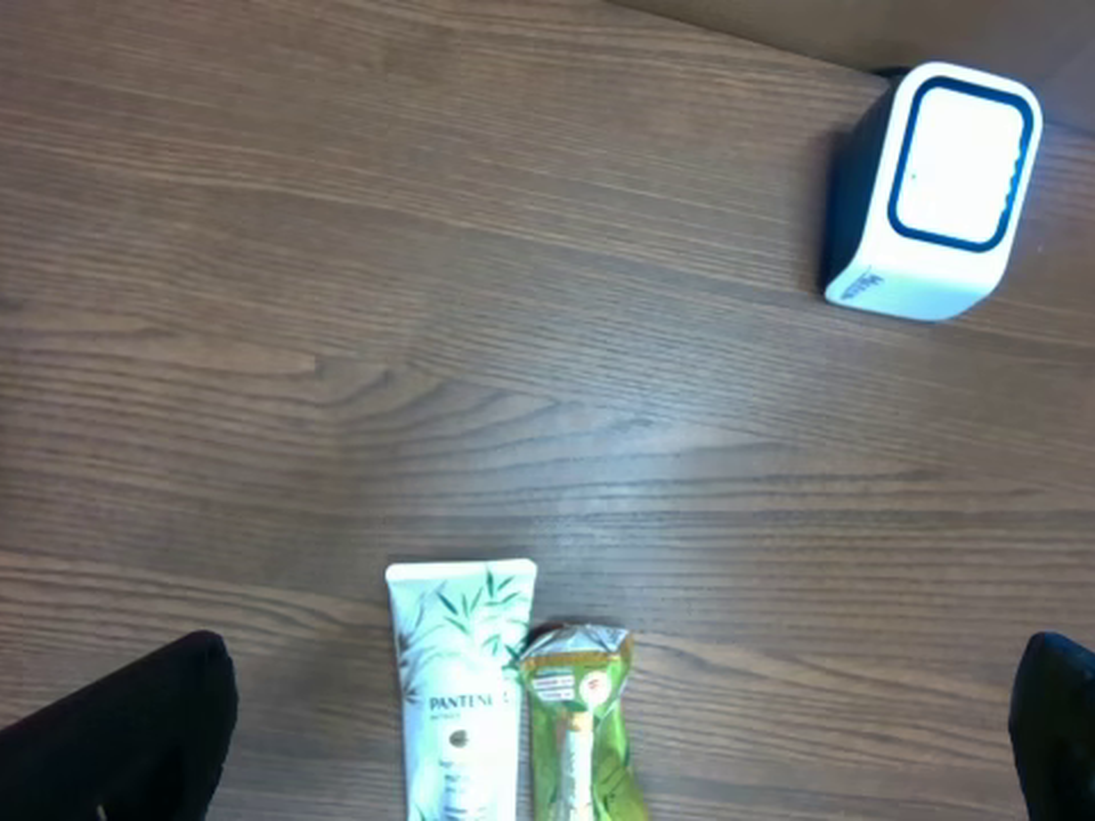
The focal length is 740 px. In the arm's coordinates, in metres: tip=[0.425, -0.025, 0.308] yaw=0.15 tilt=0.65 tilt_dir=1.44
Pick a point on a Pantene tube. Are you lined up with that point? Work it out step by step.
Pantene tube: at (461, 600)
Spot straight below the gripper: (486, 566)
Gap right in the image ≈ -0.012 m
Gap up in the image ≈ -0.017 m
Image right, in the arm's axes = (cos(yaw), sin(yaw)) = (cos(0.15), sin(0.15)) = (0.989, 0.149)
Image up, in the arm's axes = (-sin(yaw), cos(yaw)) = (-0.149, 0.989)
Move = gap right × image right + gap up × image up = -0.012 × (0.989, 0.149) + (-0.017) × (-0.149, 0.989) = (-0.009, -0.019) m
Goal = tip + move = (0.425, -0.025) + (-0.009, -0.019) = (0.416, -0.044) m
Length of the move = √((-0.009)² + (-0.019)²) = 0.021 m
Lined up (within 0.02 m)? 0.021 ≥ 0.02, so no
